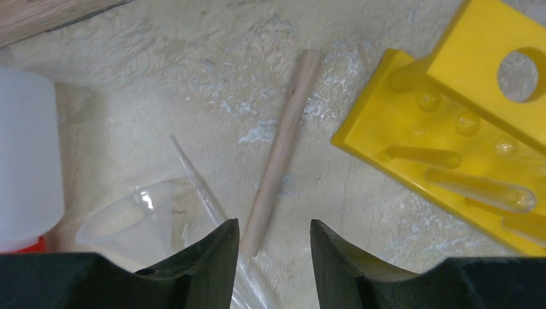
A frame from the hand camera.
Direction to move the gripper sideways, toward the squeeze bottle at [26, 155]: left.
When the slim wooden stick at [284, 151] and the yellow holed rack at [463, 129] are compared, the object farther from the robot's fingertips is the yellow holed rack.
